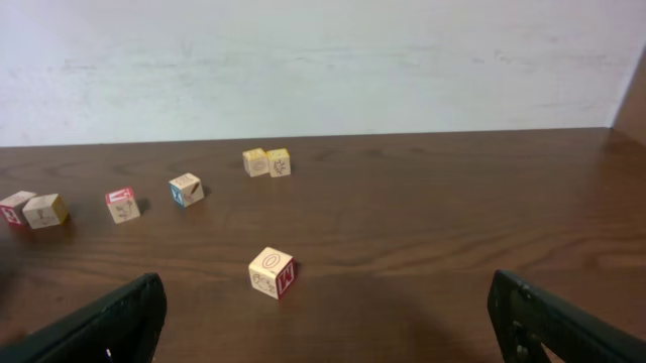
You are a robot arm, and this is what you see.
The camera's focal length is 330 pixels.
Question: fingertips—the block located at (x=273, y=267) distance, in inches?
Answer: 8.0 in away.

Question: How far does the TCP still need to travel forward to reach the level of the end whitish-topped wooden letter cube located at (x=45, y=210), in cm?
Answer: Roughly 26.1 cm.

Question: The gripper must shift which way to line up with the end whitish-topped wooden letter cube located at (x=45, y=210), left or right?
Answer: My answer: left.

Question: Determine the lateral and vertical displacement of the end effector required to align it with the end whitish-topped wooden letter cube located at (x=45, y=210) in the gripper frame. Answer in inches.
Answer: You'd move 12.9 in to the left and 4.8 in down.

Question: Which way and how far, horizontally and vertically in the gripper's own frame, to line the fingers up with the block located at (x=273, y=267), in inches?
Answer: To center the block located at (x=273, y=267) on the tool axis, the gripper moves 1.7 in to the left and 4.7 in down.

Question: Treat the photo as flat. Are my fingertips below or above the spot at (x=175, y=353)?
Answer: The fingertips appear above the spot at (x=175, y=353) in the photo.

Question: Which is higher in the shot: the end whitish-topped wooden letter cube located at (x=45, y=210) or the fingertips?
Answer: The end whitish-topped wooden letter cube located at (x=45, y=210) is higher in the shot.

